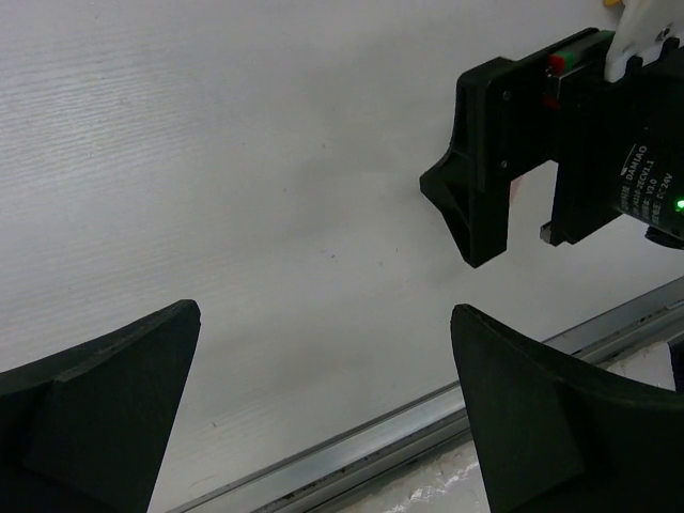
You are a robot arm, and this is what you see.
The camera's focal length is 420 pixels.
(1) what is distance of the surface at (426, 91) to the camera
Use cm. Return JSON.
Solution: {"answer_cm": 29.7}
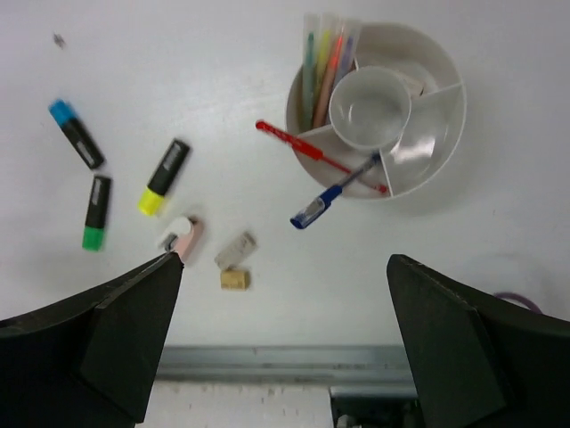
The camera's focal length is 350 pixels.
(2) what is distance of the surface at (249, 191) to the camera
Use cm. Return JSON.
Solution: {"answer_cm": 42.7}
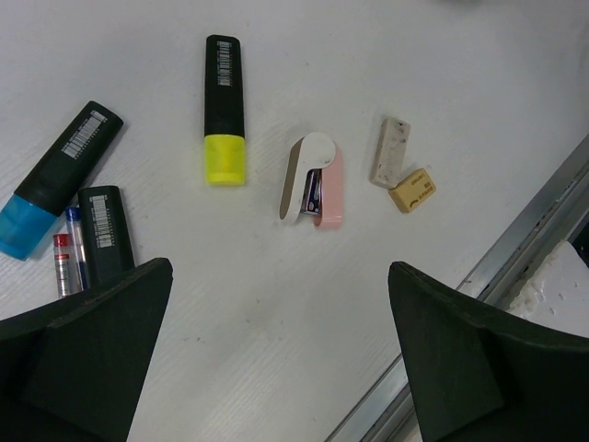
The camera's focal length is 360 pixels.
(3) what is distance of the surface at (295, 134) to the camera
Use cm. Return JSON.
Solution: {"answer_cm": 27.0}
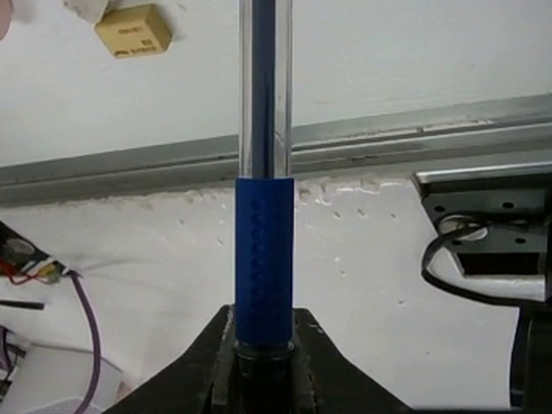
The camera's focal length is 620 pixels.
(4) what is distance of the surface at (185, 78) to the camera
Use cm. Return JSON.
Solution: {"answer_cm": 34.4}
